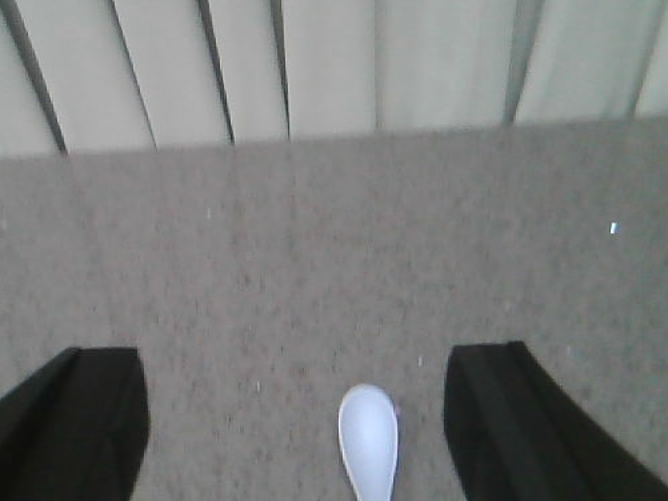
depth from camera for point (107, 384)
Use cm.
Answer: about 9.7 centimetres
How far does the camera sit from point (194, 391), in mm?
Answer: about 469 millimetres
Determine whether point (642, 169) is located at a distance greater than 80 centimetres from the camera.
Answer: nope
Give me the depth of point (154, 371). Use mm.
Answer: about 483 millimetres
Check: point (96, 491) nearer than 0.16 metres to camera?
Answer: yep
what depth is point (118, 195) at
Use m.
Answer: about 0.647 metres
